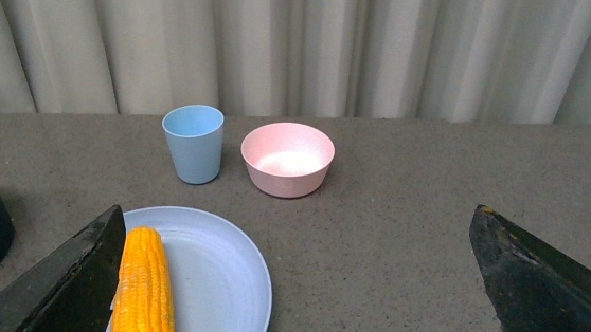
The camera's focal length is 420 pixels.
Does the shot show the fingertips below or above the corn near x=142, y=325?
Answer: above
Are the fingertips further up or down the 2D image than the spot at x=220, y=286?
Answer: up
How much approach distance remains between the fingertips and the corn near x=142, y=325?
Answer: approx. 12.5 cm
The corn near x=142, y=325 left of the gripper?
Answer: yes
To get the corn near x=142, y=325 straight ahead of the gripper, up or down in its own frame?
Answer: down
